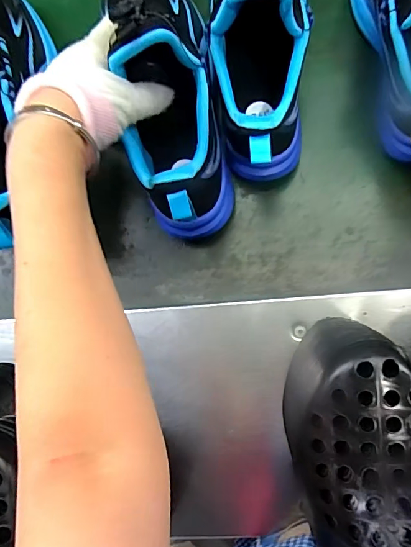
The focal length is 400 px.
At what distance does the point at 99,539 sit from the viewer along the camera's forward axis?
18.9 cm

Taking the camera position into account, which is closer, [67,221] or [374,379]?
[374,379]

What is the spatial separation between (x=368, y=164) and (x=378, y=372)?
257mm

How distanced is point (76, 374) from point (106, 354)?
0.070 feet

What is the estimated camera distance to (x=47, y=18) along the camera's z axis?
17.86 inches

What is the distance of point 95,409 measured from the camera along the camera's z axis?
0.223 m

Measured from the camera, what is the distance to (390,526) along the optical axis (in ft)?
0.673

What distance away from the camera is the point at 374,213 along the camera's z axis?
394mm

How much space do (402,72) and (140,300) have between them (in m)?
0.307

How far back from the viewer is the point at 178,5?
1.318 ft

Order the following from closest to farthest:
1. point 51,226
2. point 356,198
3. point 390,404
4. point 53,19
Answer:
point 390,404, point 51,226, point 356,198, point 53,19

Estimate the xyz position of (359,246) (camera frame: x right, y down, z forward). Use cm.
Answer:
(15.3, -2.6, 38.9)

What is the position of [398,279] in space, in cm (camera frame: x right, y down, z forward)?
(18.9, 0.6, 37.5)

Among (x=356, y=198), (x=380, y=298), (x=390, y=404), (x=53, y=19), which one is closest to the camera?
(x=390, y=404)

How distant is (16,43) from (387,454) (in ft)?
1.502

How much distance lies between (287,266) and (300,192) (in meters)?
0.077

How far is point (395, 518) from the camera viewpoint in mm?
206

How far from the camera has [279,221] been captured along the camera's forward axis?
1.343 ft

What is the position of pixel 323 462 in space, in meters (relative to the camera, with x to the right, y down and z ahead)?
(0.076, 0.122, 0.237)

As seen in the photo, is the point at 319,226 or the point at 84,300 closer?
the point at 84,300

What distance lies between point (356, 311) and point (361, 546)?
0.202 metres

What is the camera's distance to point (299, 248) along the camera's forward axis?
1.323 feet

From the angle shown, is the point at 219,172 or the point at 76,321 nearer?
the point at 76,321
